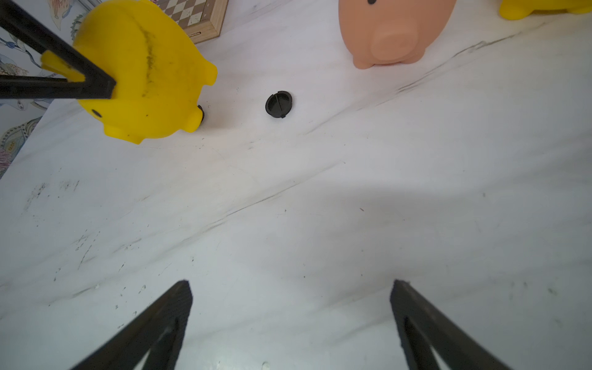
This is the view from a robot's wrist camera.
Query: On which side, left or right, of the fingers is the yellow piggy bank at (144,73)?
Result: left
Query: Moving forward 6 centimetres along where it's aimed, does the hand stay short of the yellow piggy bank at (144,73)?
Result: yep
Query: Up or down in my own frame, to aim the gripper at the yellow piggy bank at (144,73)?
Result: up
